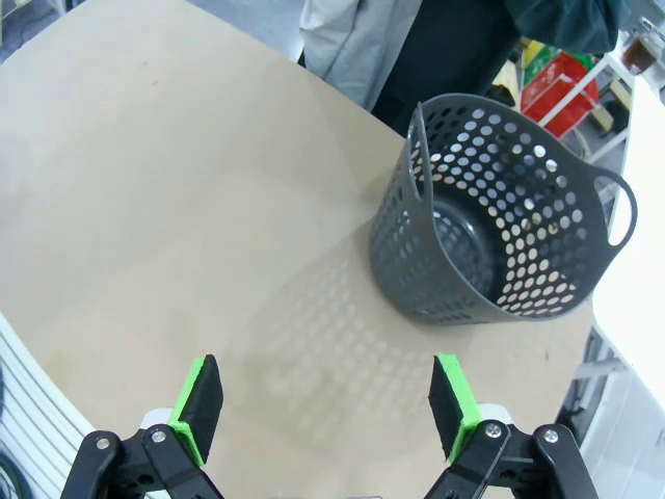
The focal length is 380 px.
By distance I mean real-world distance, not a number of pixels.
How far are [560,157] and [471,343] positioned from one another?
268mm

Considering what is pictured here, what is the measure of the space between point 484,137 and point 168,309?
1.399 ft

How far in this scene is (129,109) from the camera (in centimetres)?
48.2

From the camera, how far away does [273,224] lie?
474 mm

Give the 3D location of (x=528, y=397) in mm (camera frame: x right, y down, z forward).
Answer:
(286, 202, 475)

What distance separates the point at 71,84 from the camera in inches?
18.64

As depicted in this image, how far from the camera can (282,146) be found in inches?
20.14

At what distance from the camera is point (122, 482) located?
0.264 feet

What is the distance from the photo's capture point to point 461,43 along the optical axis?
0.448 m

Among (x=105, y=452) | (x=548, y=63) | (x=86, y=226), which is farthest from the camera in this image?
(x=548, y=63)

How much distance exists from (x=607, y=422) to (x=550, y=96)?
1.684m

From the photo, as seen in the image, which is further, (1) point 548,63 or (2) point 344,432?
(1) point 548,63

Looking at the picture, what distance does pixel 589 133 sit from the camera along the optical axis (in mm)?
2001

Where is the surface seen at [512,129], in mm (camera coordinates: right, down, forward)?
(205, -149, 378)

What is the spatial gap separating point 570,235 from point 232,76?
533mm

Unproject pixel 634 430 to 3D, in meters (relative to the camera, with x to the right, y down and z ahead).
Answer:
(1.353, 0.767, 1.164)

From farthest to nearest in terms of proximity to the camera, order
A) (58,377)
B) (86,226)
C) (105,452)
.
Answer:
(86,226), (58,377), (105,452)

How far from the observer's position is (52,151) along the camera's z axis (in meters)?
0.436

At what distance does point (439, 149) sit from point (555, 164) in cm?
14.5

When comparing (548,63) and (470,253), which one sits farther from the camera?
(548,63)

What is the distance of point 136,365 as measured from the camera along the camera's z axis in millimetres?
386

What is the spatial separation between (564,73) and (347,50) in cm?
168.9

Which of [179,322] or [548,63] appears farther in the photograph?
[548,63]
